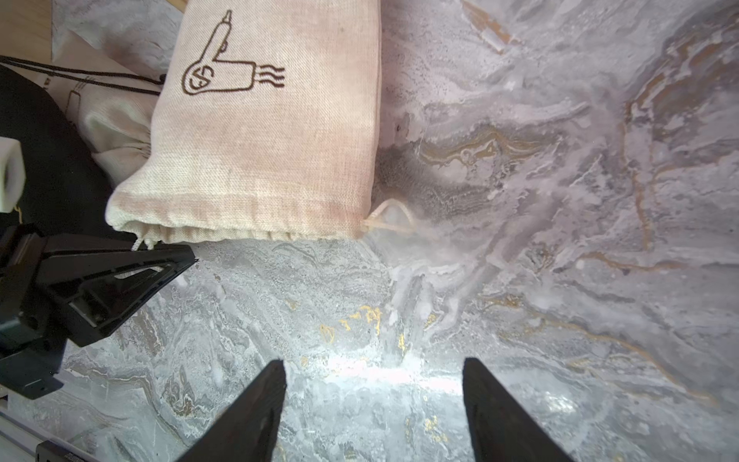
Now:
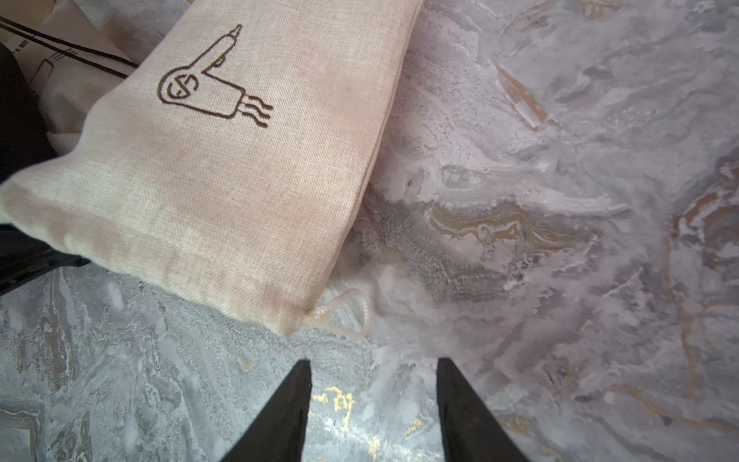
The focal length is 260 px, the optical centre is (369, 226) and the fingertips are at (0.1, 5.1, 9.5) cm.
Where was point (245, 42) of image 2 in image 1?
[240, 23]
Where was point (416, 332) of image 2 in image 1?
[421, 249]
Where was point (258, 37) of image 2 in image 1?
[250, 14]
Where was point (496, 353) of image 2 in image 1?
[487, 251]
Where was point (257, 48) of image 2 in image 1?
[253, 24]
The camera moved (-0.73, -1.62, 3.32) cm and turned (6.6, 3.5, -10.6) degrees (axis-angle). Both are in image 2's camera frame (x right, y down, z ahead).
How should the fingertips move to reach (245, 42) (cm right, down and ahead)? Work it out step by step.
Same point in image 1: (240, 23)
Lens distortion: small, but non-square pixels can throw off triangulation
Estimated depth: about 16.2 cm
Right of the camera: about -7.8 cm
Down from the camera: about -10.8 cm
From the fingertips = (right, down, depth) - fingertips = (-7.8, -10.8, 16.2) - (0.1, 5.1, 9.5) = (-7.9, -15.9, 6.7) cm
If I closed now, would that point be between the fingertips? no
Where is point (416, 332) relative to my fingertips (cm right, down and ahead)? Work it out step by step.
Same point in image 1: (421, 249)
Lens distortion: small, but non-square pixels can throw off triangulation
Estimated depth: about 15.8 cm
Right of the camera: about 2.8 cm
Down from the camera: about 6.0 cm
From the fingertips = (right, down, depth) - fingertips = (2.8, 6.0, 15.8) - (0.1, 5.1, 9.5) = (2.7, 0.9, 6.3) cm
If I closed now, would that point be between the fingertips? no
